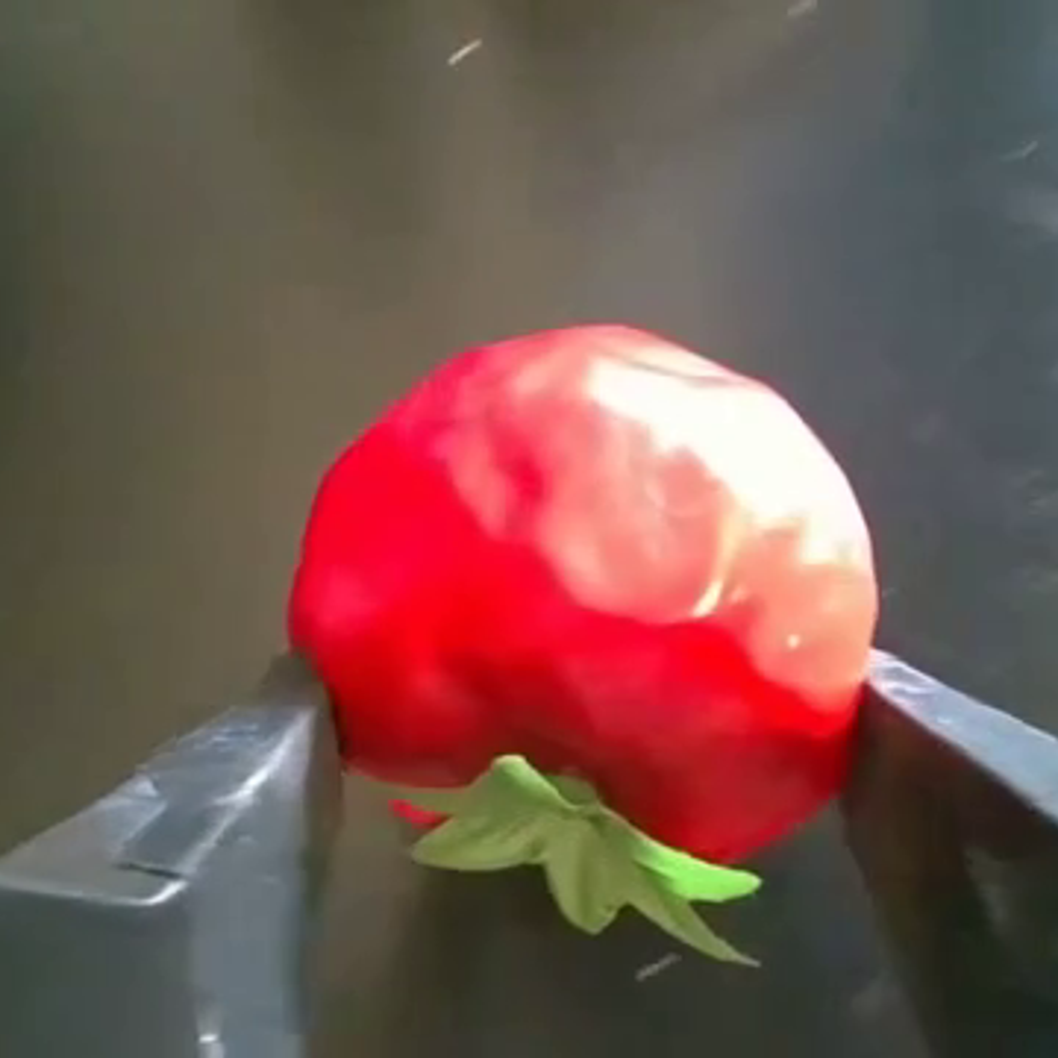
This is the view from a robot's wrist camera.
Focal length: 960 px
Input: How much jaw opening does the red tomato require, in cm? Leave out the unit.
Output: 5.6
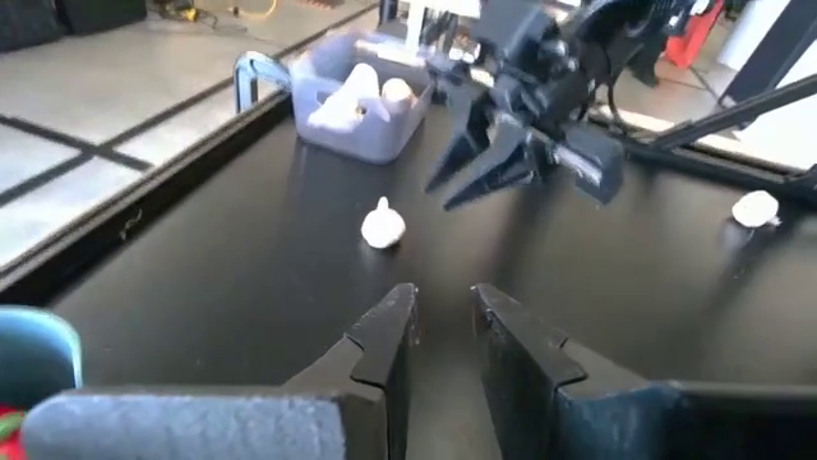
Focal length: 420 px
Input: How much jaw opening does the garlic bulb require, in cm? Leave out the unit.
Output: 3.7
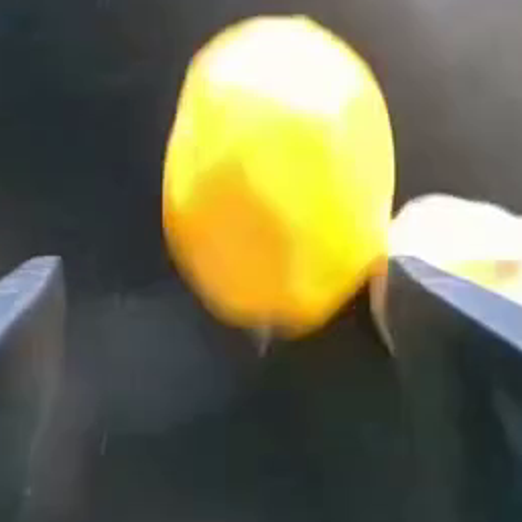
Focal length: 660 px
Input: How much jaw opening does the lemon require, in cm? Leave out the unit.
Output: 4.6
